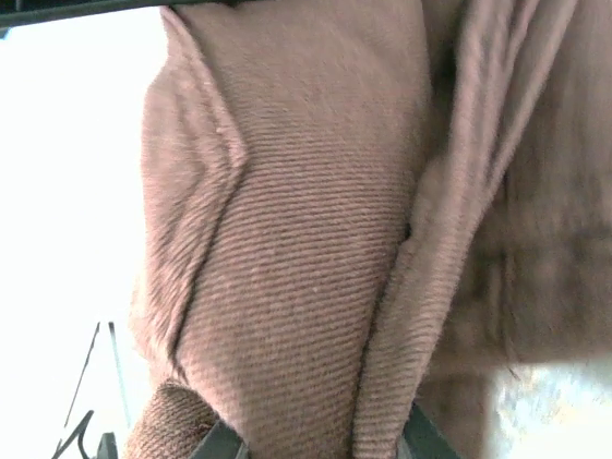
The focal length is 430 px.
Operator: How far do you reckon point (x=272, y=192) is from point (x=535, y=269), in inches?
Robot: About 3.5 in
Operator: How far do you reckon point (x=236, y=322) is from point (x=258, y=425), in inches?
Robot: About 0.7 in
Operator: How far do you reckon point (x=416, y=129) is from point (x=404, y=178), in inches?
Robot: About 0.6 in
